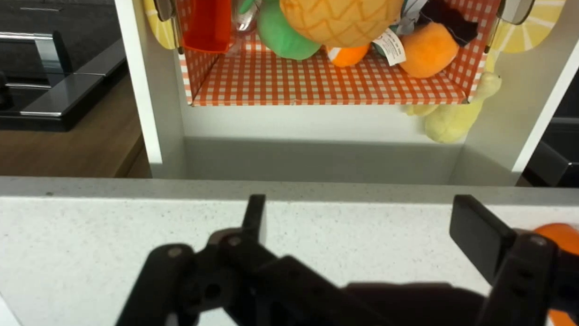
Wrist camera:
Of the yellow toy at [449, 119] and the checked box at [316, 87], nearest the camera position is the checked box.
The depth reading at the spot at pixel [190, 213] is 30 centimeters.
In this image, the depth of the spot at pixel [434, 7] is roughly 30 centimeters.
